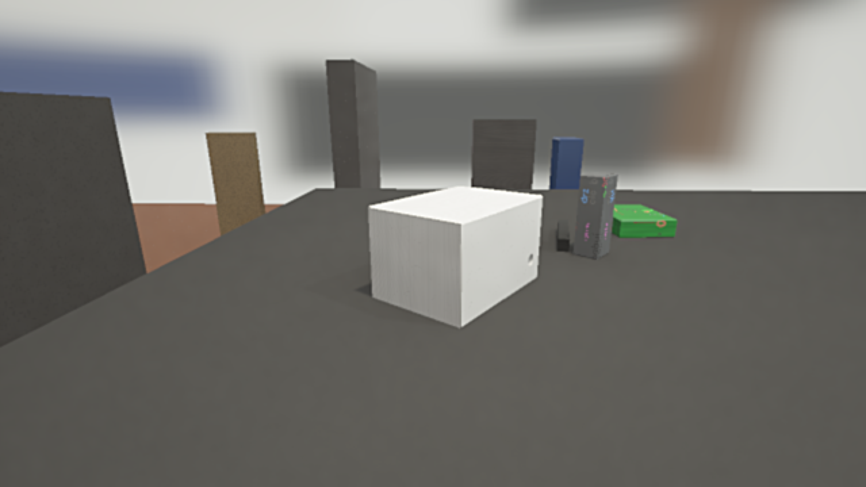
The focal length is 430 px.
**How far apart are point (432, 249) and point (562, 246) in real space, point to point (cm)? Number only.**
15.5

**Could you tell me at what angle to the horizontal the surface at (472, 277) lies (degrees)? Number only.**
90

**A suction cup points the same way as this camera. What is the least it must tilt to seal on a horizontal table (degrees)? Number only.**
73

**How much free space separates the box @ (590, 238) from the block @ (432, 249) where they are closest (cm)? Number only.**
6.1

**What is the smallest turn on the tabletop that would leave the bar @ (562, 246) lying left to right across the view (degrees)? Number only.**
74

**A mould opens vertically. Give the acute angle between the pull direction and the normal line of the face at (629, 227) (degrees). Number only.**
88

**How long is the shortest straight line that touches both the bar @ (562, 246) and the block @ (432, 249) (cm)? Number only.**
6.2

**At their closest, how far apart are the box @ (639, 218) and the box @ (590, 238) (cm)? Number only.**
4.8

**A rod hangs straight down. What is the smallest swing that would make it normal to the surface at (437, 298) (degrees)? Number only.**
90

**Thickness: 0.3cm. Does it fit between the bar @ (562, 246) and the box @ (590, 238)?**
Yep

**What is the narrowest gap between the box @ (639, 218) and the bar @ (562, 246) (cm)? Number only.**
3.7

